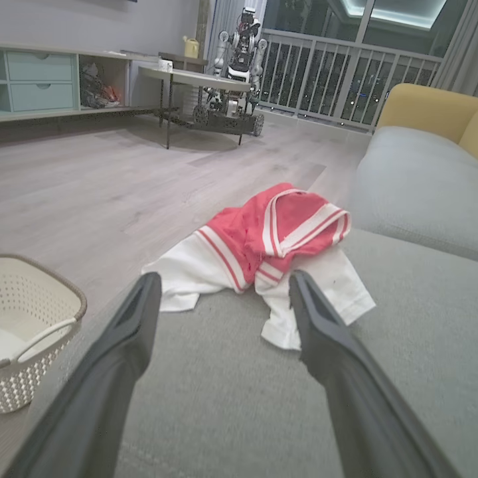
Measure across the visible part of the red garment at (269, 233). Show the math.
Real size: about 12.9 cm
Edge pixels: (225, 263), (322, 198)
Size in pixels = sqrt((322 - 225)^2 + (263 - 198)^2) = 117 px
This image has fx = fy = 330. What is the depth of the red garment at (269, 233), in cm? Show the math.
Distance = focal length * real size / size in pixels = 330 * 12.9 / 117 = 36.4 cm
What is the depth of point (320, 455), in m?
0.22
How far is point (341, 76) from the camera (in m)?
3.69
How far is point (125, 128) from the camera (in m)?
2.56
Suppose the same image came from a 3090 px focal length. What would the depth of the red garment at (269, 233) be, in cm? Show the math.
Distance = focal length * real size / size in pixels = 3090 * 12.9 / 117 = 340.7 cm
